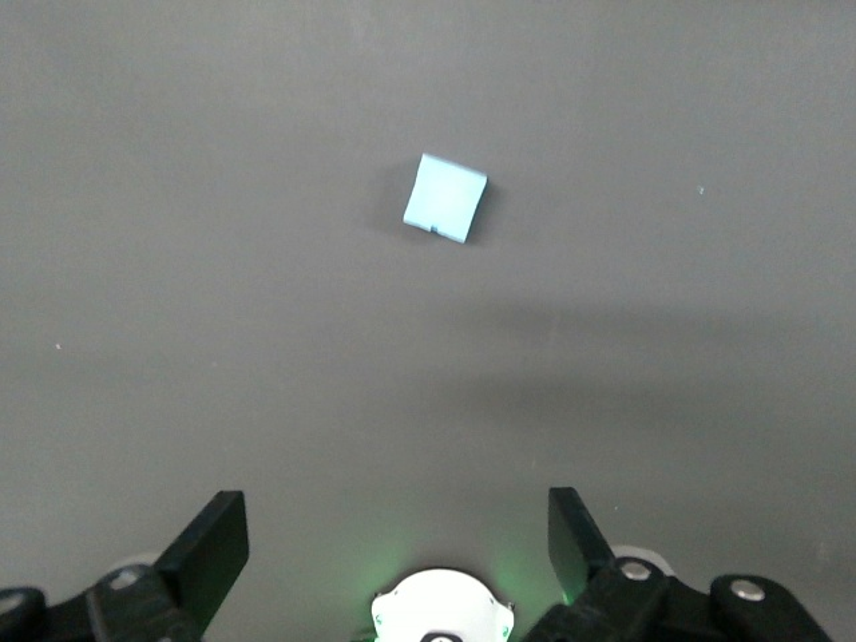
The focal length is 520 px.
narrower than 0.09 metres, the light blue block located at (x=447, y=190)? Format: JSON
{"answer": true}
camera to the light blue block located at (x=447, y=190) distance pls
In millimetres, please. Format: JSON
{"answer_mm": 465}
